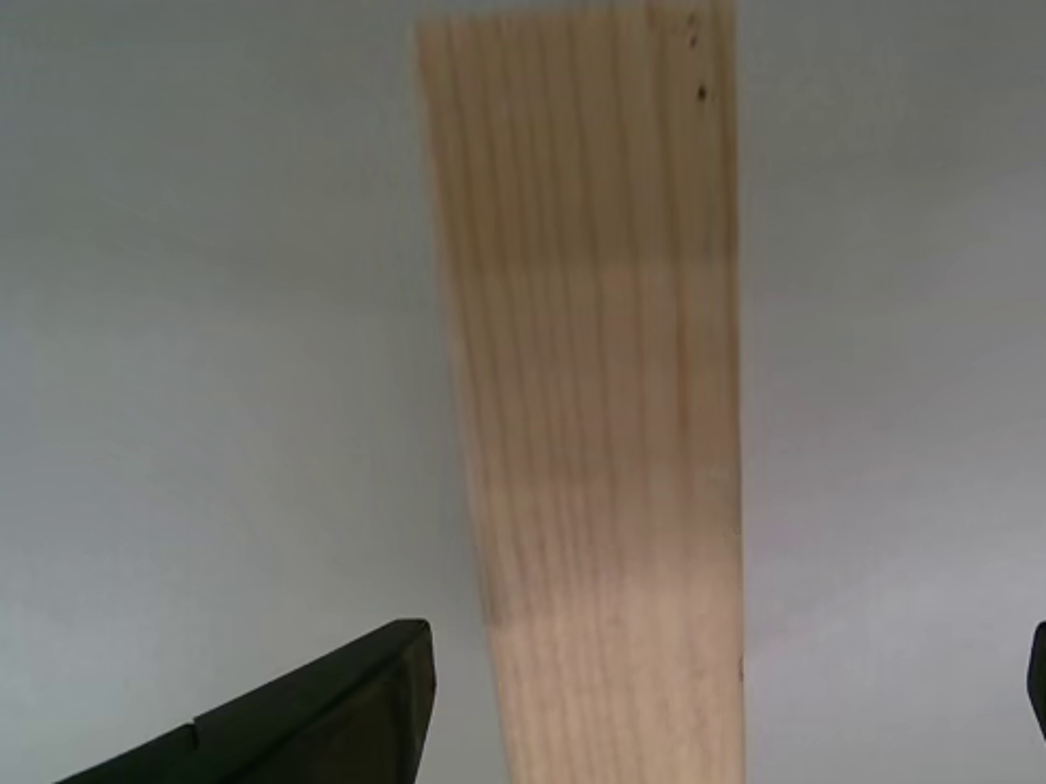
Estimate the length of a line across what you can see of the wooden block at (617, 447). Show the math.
Actual size ≈ 3.5 cm
Opposite edges: (466, 459), (738, 439)
Size in pixels = √((738 - 466)² + (459 - 439)²) = 273 px
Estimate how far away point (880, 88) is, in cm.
14.8
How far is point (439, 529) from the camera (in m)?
0.179
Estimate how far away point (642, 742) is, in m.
0.122
